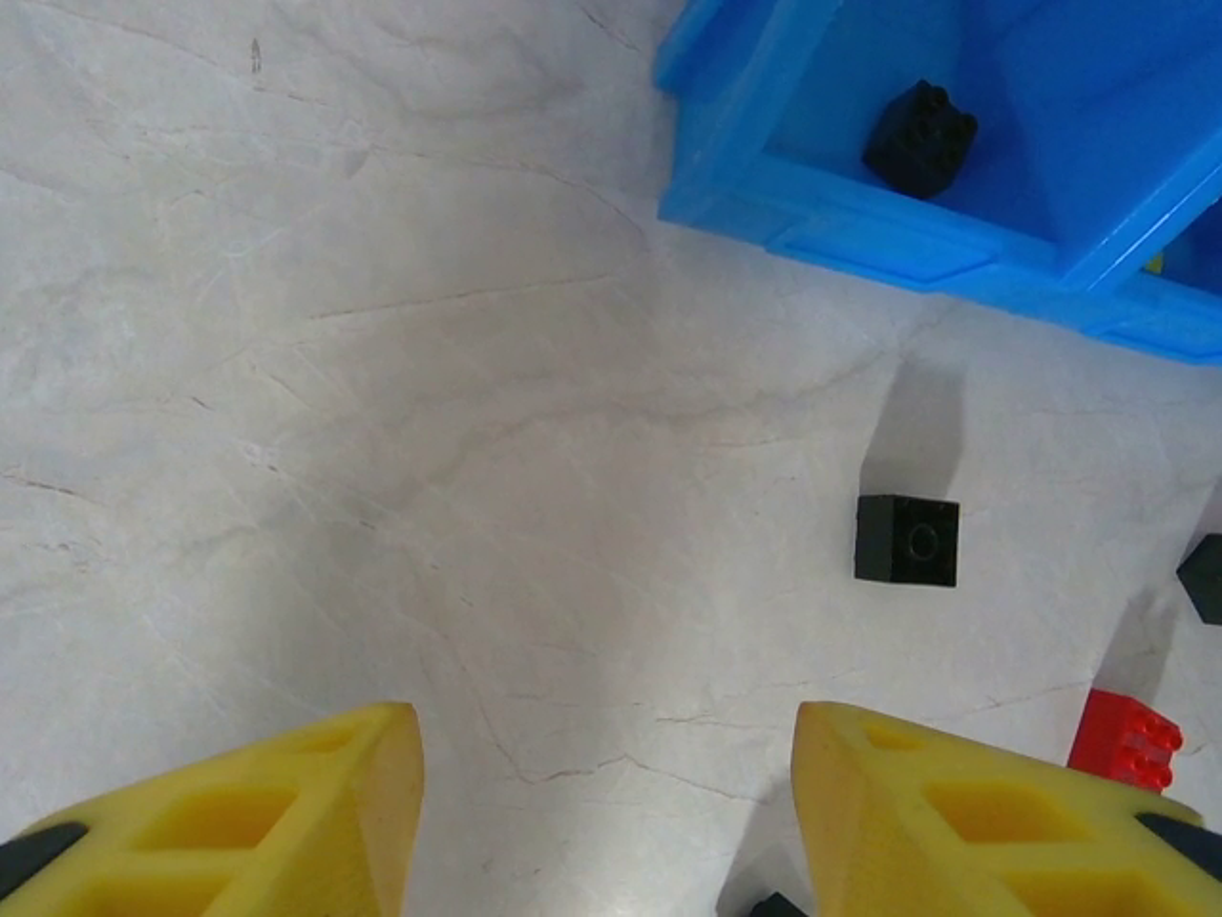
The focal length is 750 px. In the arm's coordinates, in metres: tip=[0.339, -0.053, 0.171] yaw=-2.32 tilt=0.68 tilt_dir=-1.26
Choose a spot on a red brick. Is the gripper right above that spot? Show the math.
Red brick: at (1127, 744)
Where the gripper would land: (427, 632)
Offset right in the picture ≈ 0.282 m
Offset up in the picture ≈ -0.057 m
Picture right, in the arm's axes = (cos(yaw), sin(yaw)) = (cos(-2.32), sin(-2.32)) = (-0.681, -0.732)
Picture up, in the arm's axes = (-sin(yaw), cos(yaw)) = (0.732, -0.681)
Move = offset right × picture right + offset up × picture up = 0.282 × (-0.681, -0.732) + (-0.057) × (0.732, -0.681) = (-0.234, -0.168) m
Goal = tip + move = (0.339, -0.053) + (-0.234, -0.168) = (0.105, -0.221) m
Length of the move = √((-0.234)² + (-0.168)²) = 0.288 m
Lined up (within 0.02 m)? 0.288 ≥ 0.02, so no
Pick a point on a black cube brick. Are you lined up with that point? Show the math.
Black cube brick: at (905, 537)
Where the gripper would land: (427, 632)
Offset right in the picture ≈ 0.166 m
Offset up in the picture ≈ 0.029 m
Picture right, in the arm's axes = (cos(yaw), sin(yaw)) = (cos(-2.32), sin(-2.32)) = (-0.681, -0.732)
Picture up, in the arm's axes = (-sin(yaw), cos(yaw)) = (0.732, -0.681)
Move = offset right × picture right + offset up × picture up = 0.166 × (-0.681, -0.732) + 0.029 × (0.732, -0.681) = (-0.092, -0.141) m
Goal = tip + move = (0.339, -0.053) + (-0.092, -0.141) = (0.247, -0.194) m
Length of the move = √((-0.092)² + (-0.141)²) = 0.168 m
Lined up (within 0.02 m)? 0.168 ≥ 0.02, so no
